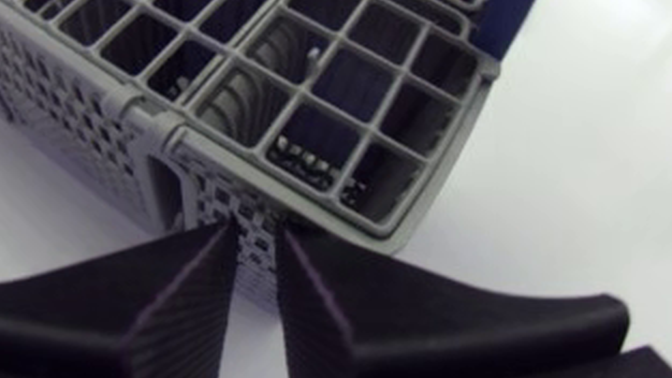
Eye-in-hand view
The camera sees the surface at (582, 157) at a depth of 29.3 cm.
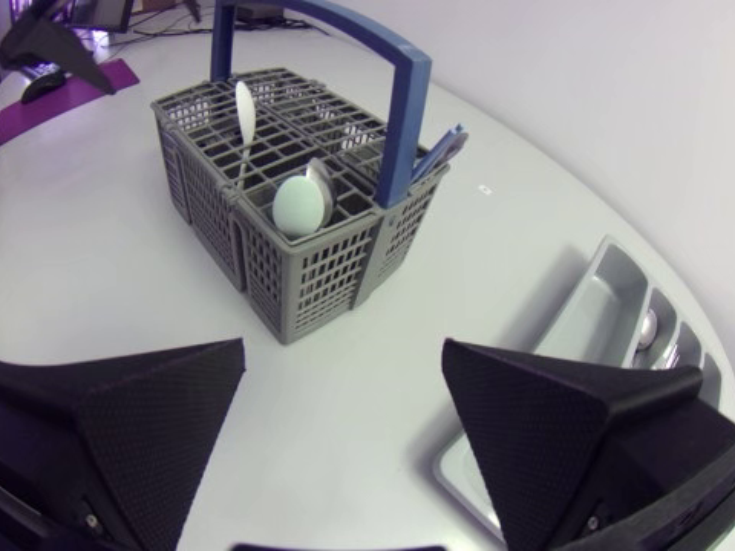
The camera sees the white spoon seen at (244, 114) at a depth of 19.7 cm.
